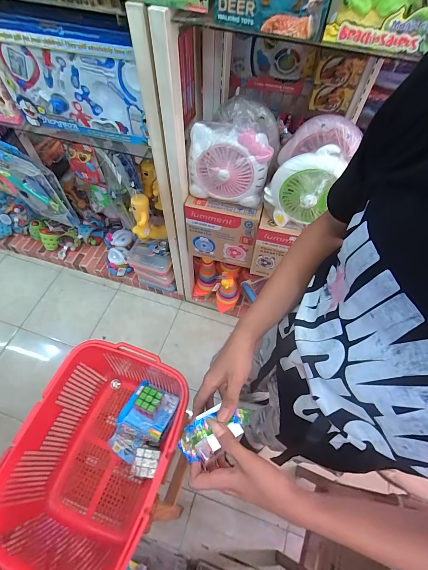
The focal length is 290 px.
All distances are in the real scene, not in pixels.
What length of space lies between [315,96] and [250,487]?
44.85 inches

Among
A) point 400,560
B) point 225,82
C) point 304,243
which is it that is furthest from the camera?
point 225,82

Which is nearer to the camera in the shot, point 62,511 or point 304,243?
point 304,243

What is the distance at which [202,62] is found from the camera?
858mm

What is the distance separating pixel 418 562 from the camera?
312mm

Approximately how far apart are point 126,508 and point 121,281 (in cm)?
122.2

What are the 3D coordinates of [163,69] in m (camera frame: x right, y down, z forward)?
(-0.121, -0.517, 0.694)

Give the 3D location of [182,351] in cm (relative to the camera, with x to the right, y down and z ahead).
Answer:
(-16.7, 35.7, 152.4)

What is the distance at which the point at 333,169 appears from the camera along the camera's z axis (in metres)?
0.775

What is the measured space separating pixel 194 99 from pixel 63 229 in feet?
3.651

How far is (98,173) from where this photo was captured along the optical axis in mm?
1182

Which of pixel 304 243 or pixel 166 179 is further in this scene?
pixel 166 179

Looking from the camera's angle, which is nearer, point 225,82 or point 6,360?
point 225,82

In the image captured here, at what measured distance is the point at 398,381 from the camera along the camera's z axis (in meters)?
0.270

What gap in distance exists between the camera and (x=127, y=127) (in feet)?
3.025

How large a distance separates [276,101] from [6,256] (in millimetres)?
1720

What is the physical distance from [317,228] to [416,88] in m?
0.260

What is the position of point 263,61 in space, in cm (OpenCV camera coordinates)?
(17.2, -78.0, 100.8)

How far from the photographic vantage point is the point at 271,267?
3.676ft

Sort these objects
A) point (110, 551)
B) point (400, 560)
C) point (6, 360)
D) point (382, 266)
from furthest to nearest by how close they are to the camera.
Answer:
point (6, 360) → point (110, 551) → point (400, 560) → point (382, 266)

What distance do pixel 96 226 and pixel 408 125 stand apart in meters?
1.777

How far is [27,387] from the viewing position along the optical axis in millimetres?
1449

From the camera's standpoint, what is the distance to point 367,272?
0.957ft
